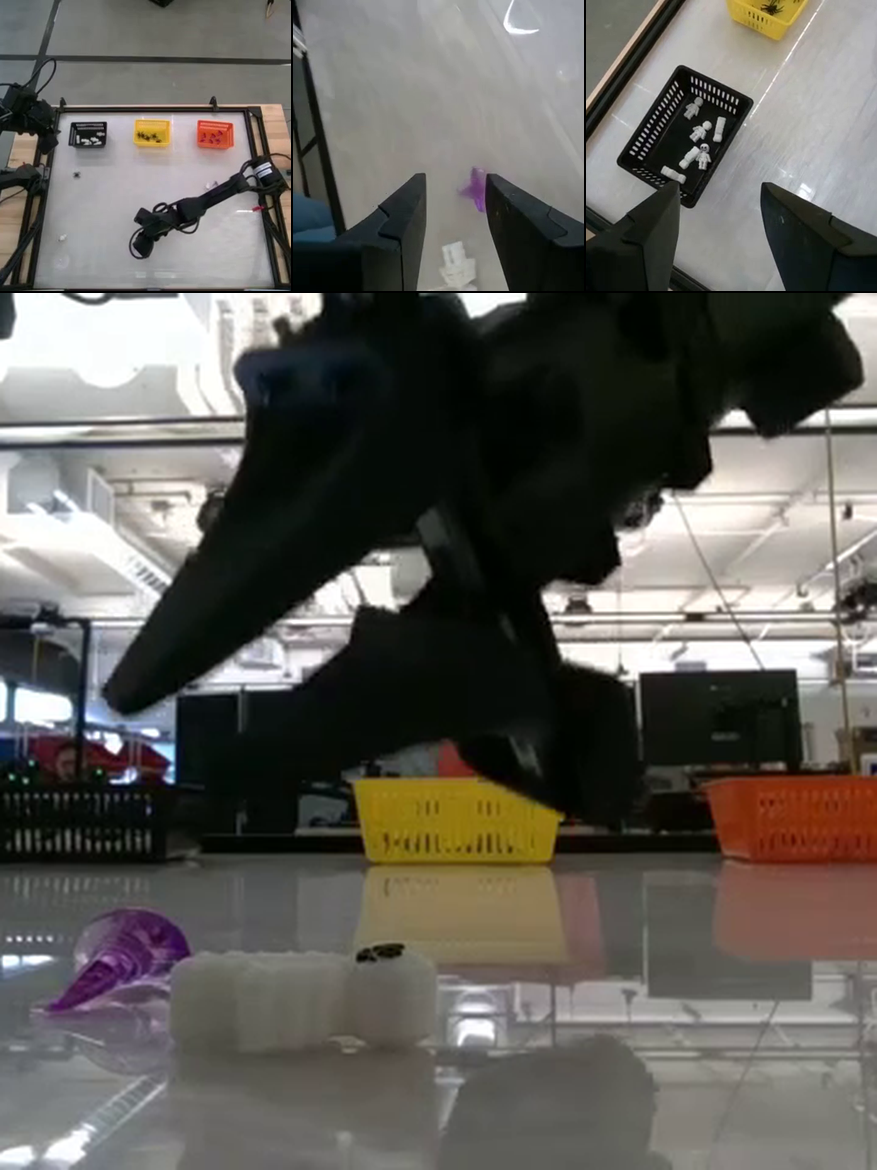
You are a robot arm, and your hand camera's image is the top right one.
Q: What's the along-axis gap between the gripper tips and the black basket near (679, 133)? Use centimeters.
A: 26.5 cm or so.
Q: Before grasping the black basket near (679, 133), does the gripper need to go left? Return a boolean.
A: True
